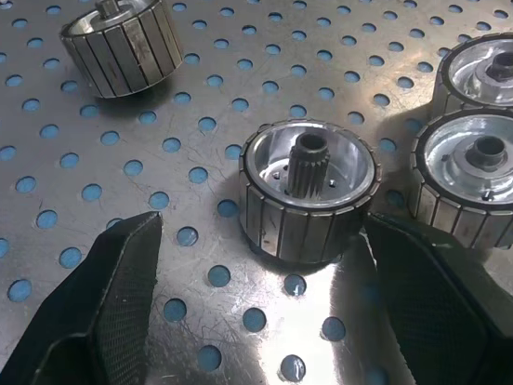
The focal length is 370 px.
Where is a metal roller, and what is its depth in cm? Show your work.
Position in the image: (124, 46)
Edges: (78, 67), (171, 20)
Size in pixels = √((171 - 78)² + (67 - 20)²) = 104 px
Actual size ≈ 3.4 cm
Distance from the camera = focal length · actual size / size in pixels = 370 · 3.4 / 104 = 12.1 cm
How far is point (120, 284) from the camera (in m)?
0.071
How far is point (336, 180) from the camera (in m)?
0.102
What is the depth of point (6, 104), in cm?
13.1
